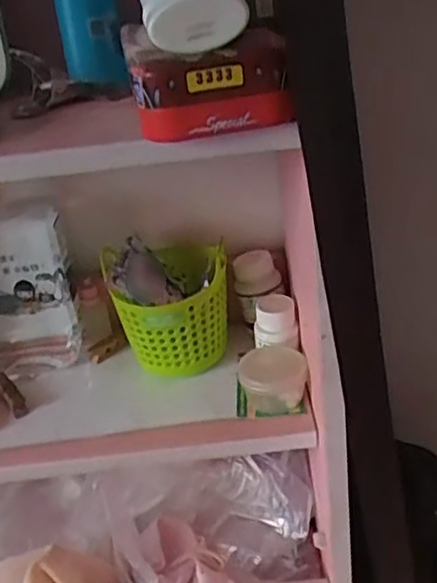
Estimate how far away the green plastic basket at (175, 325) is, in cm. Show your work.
Edge pixels: (168, 246), (168, 377)
Real size ≈ 11.9 cm
Size in pixels = 377 - 246 = 131 px
Focal length ≈ 650 px
Distance from the camera = focal length × real size / size in pixels = 650 × 11.9 / 131 = 59.0 cm
